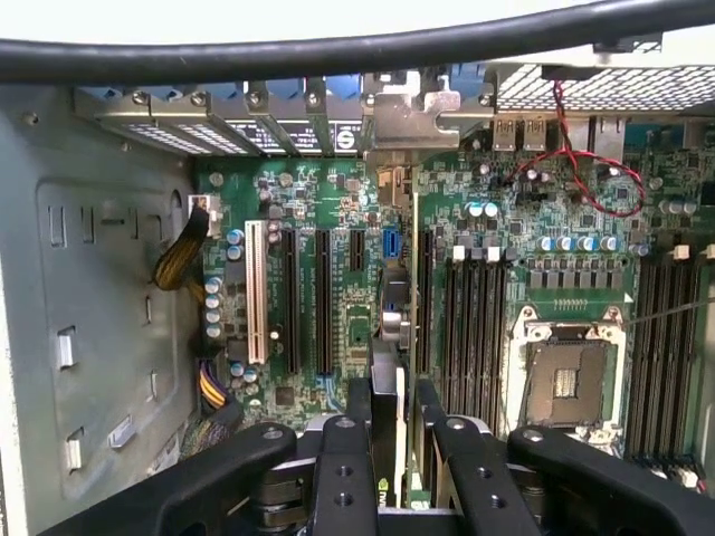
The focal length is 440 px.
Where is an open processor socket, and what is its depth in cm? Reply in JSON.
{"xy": [564, 385], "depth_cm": 28.4}
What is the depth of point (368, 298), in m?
0.28
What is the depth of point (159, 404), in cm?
22.9
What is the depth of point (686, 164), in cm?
27.0
